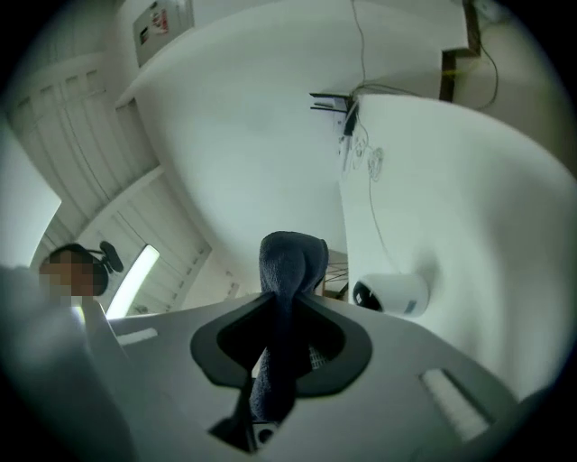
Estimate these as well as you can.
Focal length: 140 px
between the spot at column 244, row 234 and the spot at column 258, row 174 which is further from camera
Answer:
spot at column 244, row 234
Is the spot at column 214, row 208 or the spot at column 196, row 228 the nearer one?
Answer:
spot at column 214, row 208
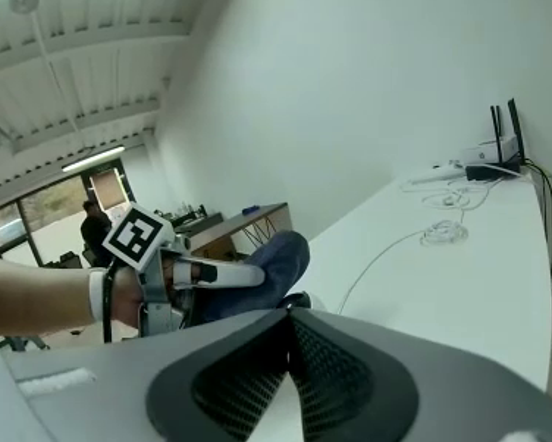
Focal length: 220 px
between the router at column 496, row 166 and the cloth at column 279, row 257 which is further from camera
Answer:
router
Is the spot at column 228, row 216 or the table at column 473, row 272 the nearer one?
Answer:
table at column 473, row 272
